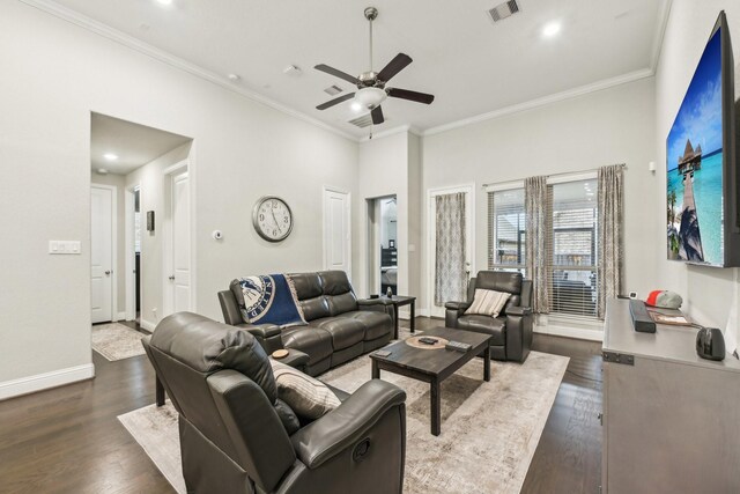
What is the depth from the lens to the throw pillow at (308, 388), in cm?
136.9
